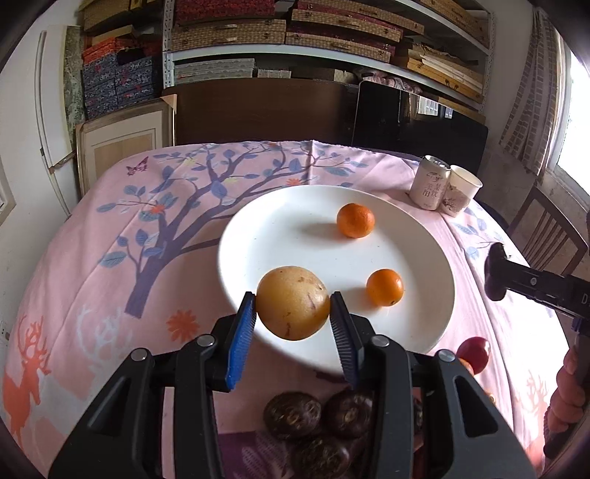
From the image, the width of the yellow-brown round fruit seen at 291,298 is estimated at 4.1 cm.
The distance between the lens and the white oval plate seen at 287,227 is 28.1 cm.
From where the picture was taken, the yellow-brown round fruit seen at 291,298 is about 11.1 cm away.
